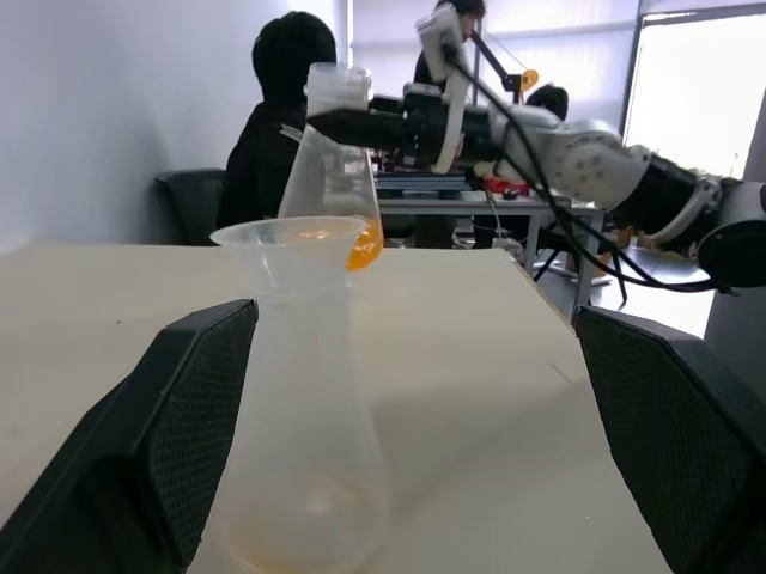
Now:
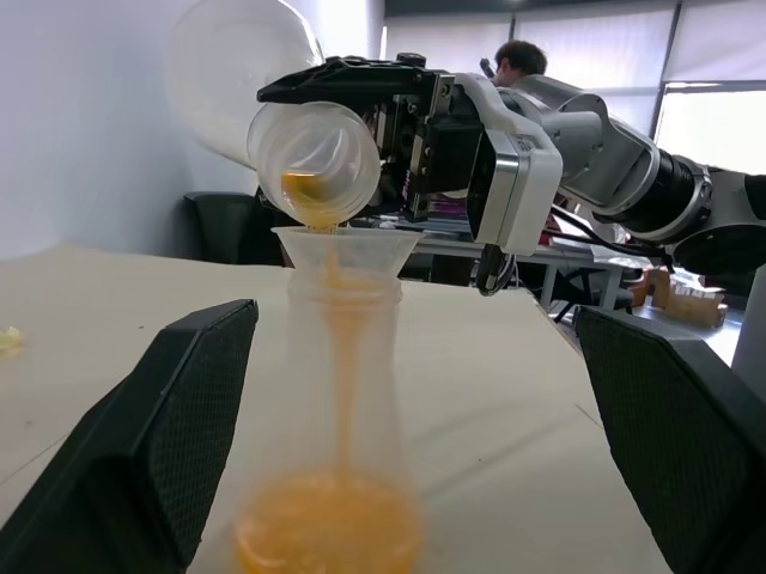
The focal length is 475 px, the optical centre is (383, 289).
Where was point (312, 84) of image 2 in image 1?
moved
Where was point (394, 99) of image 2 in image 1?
moved
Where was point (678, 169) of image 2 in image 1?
moved
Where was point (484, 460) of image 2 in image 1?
[464, 435]
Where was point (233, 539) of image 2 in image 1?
[220, 541]
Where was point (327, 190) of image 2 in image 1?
moved
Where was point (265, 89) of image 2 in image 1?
moved
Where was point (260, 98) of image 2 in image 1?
moved
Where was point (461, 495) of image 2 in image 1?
[442, 473]
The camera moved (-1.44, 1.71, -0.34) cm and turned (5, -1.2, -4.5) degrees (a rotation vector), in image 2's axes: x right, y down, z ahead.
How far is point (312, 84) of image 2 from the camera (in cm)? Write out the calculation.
In image 1: it moved, so can't triangulate
Depth by eye: about 19.0 cm
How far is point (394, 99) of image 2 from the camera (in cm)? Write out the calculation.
In image 1: it moved, so can't triangulate
Depth by eye: about 20.2 cm
